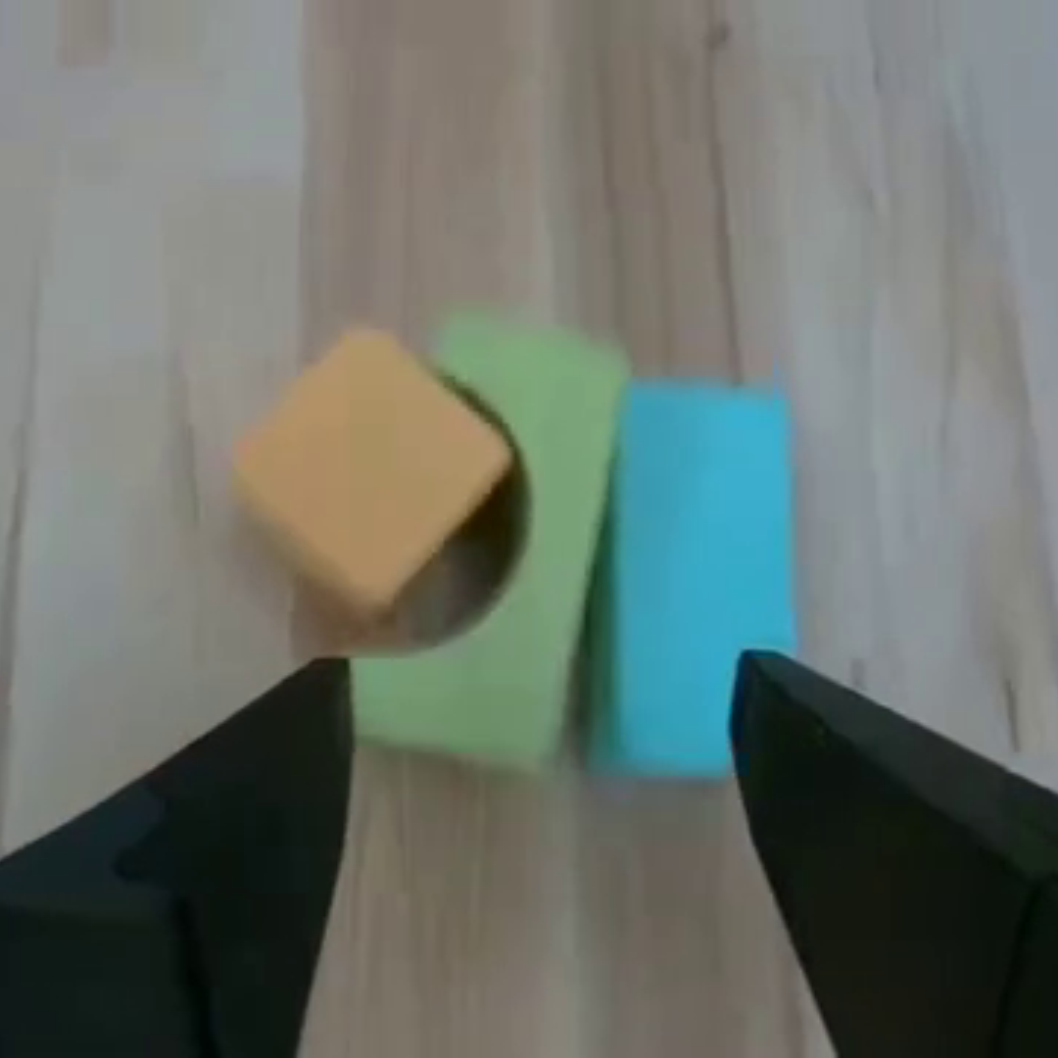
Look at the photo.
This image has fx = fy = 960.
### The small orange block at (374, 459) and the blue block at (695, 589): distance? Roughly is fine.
About 52 millimetres apart.

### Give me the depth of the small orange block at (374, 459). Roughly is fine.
It's roughly 133 millimetres from the lens.

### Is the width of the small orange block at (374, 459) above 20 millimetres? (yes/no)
Yes

